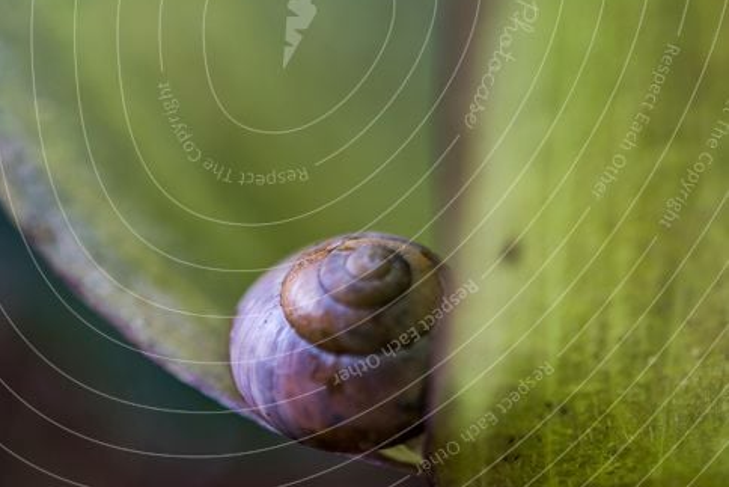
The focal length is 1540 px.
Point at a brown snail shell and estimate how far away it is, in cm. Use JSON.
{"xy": [341, 341], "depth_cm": 12.6}
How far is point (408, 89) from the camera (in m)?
0.136
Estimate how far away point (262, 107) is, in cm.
13.5
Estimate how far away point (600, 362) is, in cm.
12.9
